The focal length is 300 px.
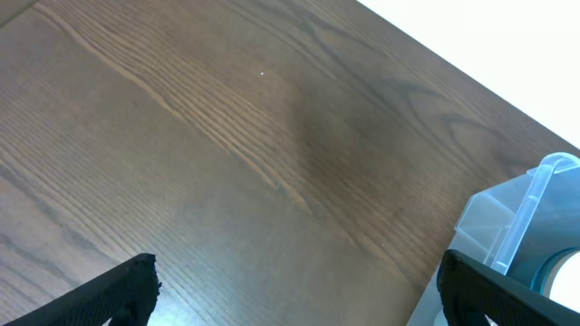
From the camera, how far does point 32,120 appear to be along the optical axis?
0.383 metres

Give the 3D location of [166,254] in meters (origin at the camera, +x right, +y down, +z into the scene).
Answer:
(-0.155, 0.112, 0.361)

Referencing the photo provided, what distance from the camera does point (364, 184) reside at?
42.2 centimetres

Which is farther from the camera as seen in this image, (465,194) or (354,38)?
(354,38)

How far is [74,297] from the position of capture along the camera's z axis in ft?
0.225

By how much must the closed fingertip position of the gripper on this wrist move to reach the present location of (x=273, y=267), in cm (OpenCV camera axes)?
(-2.3, 9.9, 27.9)

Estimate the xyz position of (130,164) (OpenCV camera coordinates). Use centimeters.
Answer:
(-21.2, 0.1, 38.5)

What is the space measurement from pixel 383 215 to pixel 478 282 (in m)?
0.355

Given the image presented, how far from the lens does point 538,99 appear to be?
459 mm

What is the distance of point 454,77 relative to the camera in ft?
1.622

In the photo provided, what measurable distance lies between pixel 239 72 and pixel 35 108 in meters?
0.276

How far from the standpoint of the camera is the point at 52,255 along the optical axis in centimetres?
34.4

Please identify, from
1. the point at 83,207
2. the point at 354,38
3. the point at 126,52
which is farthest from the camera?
the point at 354,38

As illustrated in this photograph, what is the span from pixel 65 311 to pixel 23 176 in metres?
0.413

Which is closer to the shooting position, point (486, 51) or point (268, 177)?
point (268, 177)

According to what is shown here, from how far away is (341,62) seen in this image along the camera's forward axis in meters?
0.473

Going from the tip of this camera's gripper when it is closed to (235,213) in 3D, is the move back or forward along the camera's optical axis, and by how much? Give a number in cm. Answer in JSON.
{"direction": "forward", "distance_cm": 29.1}

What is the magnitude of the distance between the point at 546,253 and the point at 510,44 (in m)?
0.287

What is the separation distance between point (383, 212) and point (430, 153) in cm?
12.3

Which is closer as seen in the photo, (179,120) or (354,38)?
(179,120)

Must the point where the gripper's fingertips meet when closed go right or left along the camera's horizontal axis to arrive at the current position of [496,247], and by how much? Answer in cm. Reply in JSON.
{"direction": "right", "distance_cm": 21.0}

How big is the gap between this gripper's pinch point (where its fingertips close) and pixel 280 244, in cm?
29.7

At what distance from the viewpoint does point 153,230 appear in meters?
0.367

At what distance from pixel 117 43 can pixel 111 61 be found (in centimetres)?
3.0

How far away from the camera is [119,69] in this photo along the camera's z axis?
0.420 meters

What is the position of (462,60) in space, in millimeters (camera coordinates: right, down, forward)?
(284, -172, 485)

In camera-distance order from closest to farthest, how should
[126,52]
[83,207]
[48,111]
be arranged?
[83,207] → [48,111] → [126,52]
